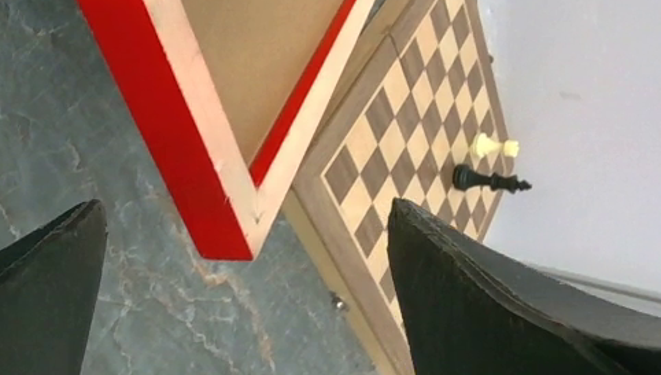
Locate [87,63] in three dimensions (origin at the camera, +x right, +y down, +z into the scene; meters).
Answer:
(-0.113, -0.057, 0.260)

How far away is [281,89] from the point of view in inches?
9.02

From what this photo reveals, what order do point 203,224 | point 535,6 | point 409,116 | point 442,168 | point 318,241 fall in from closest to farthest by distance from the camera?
point 203,224 → point 318,241 → point 409,116 → point 442,168 → point 535,6

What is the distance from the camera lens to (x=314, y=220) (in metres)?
0.389

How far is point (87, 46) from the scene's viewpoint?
25.8cm

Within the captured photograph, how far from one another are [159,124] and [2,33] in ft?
0.395

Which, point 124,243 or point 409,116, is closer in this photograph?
point 124,243

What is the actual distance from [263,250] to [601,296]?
448mm

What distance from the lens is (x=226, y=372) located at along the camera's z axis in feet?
1.241

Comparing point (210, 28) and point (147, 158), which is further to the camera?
point (147, 158)

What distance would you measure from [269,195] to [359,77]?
23.2 centimetres

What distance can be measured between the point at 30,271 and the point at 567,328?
80 millimetres

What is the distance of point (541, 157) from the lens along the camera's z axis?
67.4 centimetres

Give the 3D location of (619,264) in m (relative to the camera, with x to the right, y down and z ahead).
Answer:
(0.301, 0.079, 0.679)

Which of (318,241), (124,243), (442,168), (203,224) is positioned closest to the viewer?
(203,224)

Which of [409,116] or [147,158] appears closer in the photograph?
[147,158]

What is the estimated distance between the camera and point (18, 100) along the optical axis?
0.236m

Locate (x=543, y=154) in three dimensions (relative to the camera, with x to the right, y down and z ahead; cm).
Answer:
(22.6, -3.7, 67.2)

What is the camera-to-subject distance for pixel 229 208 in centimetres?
17.4

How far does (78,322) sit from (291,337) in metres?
0.317

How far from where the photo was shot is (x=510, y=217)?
2.376 feet

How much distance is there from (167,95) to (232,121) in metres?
0.040

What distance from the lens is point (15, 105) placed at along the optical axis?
235mm
